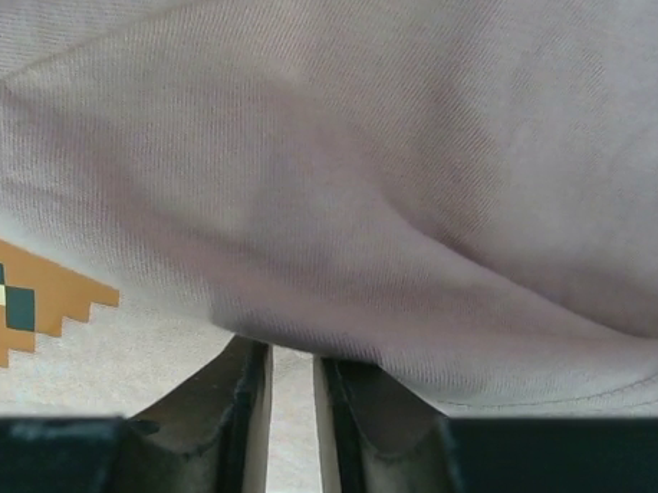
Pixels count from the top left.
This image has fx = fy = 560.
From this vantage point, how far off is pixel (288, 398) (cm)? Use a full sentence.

Pixel (288, 398) sits 16.6 centimetres from the camera.

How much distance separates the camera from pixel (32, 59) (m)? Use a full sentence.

From the lens, pixel (32, 59) is about 0.098 metres away.

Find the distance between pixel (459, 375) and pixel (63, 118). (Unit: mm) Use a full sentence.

The distance from pixel (459, 375) to pixel (63, 118) is 98 millimetres.

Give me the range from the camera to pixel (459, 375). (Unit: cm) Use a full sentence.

The z-distance from the camera to pixel (459, 375) is 12.8 centimetres.

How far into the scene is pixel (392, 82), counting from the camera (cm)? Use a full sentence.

From the viewpoint of this photo, pixel (392, 82) is 11.0 centimetres away.

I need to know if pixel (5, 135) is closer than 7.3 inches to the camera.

Yes.

